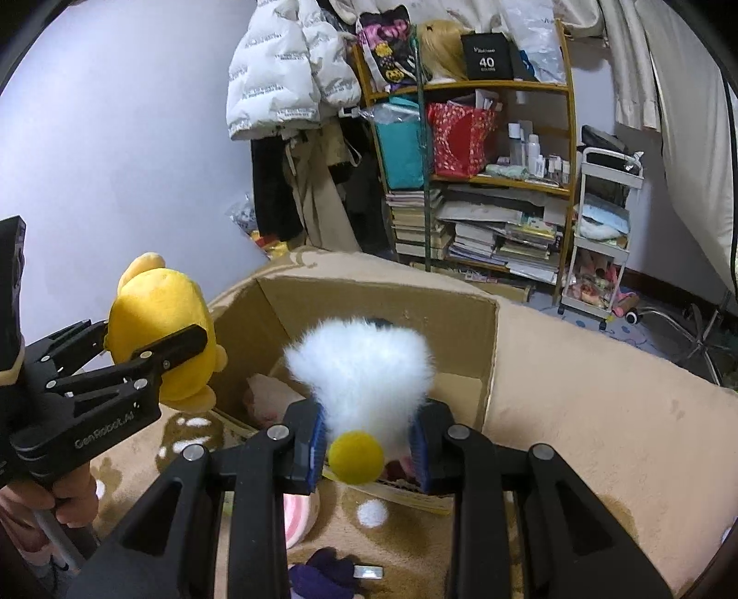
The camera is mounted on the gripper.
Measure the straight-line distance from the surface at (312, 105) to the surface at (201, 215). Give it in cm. 69.9 cm
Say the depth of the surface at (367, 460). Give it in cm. 6.9 cm
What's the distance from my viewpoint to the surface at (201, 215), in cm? 104.8 cm
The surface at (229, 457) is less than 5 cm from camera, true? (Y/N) N
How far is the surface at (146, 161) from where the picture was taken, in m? 0.783 m
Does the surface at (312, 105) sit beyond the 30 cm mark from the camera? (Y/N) Y
